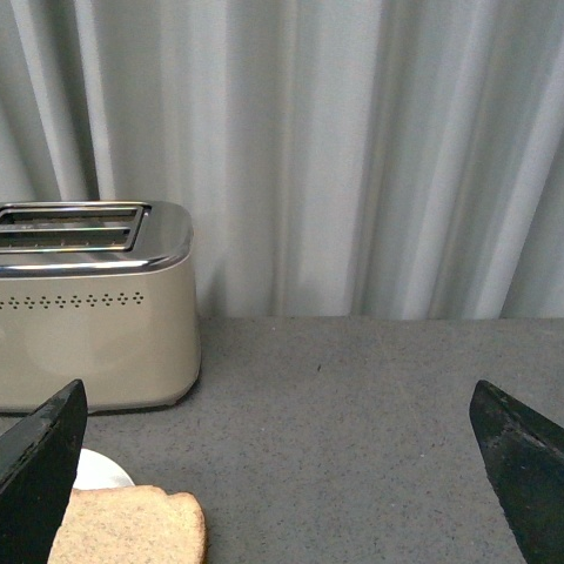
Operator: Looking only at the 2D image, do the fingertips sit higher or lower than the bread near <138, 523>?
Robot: higher
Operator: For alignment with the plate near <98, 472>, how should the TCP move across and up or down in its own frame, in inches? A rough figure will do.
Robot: left: 5 / down: 11
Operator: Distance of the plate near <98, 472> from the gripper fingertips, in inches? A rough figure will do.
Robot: 14
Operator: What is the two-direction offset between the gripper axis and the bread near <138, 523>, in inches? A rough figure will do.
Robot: left: 3 / down: 10
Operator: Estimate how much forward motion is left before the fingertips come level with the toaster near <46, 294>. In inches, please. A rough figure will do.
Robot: 10
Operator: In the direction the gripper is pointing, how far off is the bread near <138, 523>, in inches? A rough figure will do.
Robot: 5
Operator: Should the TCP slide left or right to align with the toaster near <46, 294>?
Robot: left
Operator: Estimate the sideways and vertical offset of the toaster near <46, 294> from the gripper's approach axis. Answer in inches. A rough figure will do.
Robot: left: 7 / down: 5
